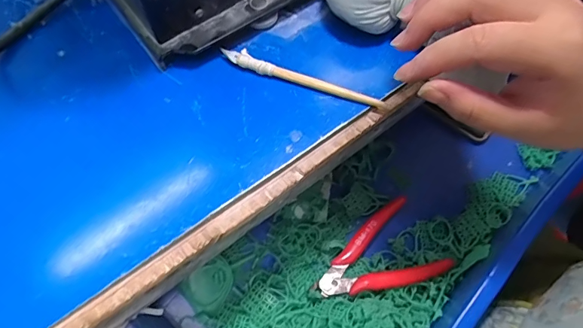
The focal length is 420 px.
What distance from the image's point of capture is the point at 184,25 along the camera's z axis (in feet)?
0.907

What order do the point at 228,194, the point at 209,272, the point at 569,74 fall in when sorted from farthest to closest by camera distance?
the point at 209,272 → the point at 228,194 → the point at 569,74

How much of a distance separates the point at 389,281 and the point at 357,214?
6.6 centimetres

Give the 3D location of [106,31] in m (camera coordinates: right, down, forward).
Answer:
(-0.132, -0.095, 0.300)

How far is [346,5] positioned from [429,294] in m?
0.235

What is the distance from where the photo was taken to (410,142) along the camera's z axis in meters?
0.404

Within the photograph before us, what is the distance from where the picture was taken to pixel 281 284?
1.170ft

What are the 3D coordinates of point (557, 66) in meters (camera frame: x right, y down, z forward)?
(0.117, -0.043, 0.185)

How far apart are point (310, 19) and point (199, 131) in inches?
4.62

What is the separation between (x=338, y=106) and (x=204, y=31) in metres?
0.103

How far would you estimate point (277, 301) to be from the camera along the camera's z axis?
0.344 meters

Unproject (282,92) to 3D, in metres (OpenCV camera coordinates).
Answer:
(-0.006, -0.047, 0.279)

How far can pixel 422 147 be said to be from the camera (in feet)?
1.325

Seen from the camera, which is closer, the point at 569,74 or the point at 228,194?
the point at 569,74

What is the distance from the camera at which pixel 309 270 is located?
364 millimetres

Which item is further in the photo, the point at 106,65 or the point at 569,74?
the point at 106,65

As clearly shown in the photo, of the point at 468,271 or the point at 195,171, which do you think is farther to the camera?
the point at 468,271

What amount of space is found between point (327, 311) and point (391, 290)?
0.058 m

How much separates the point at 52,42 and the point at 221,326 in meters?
0.247

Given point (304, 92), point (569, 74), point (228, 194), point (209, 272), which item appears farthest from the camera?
point (209, 272)

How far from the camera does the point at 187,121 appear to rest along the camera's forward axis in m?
0.270

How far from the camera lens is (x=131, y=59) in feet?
0.948

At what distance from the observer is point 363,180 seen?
39.5 centimetres
